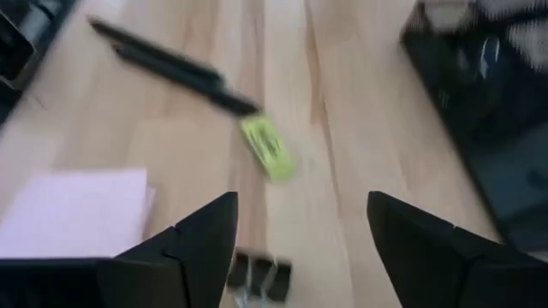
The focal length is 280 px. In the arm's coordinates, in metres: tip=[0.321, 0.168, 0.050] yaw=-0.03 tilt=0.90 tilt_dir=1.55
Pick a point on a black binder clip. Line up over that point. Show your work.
Black binder clip: at (255, 274)
Where the gripper would land: (294, 242)
Offset right in the image ~ -0.020 m
Offset up in the image ~ -0.020 m
Image right, in the arm's axes = (cos(yaw), sin(yaw)) = (cos(-0.03), sin(-0.03)) = (1.000, -0.030)
Image up, in the arm's axes = (-sin(yaw), cos(yaw)) = (0.030, 1.000)
Move = offset right * image right + offset up * image up = -0.020 * (1.000, -0.030) + (-0.020) * (0.030, 1.000) = (-0.021, -0.019) m
New position = tip + move = (0.321, 0.168) + (-0.021, -0.019) = (0.300, 0.149) m
Distance to move = sqrt((-0.021)**2 + (-0.019)**2) = 0.028 m
Lined up to begin with (within 0.02 m)? 0.028 >= 0.02, so no
